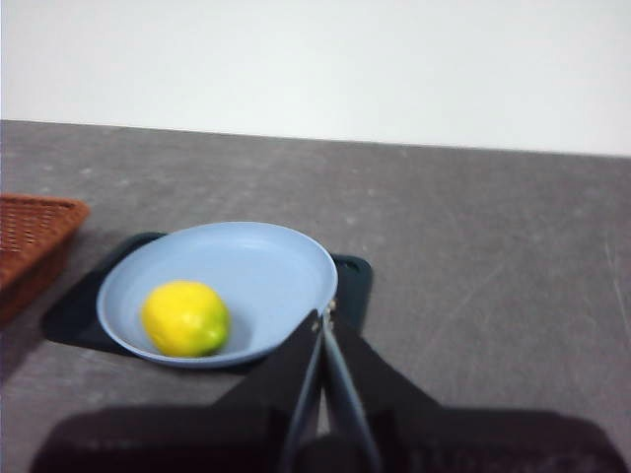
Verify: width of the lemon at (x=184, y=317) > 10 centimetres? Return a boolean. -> False
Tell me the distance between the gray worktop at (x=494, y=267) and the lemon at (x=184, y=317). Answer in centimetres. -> 30.2
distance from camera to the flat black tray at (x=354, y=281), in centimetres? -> 42.3
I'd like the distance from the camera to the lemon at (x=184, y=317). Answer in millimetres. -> 306
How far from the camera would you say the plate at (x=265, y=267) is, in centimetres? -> 43.0
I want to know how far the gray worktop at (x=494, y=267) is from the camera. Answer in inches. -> 17.6
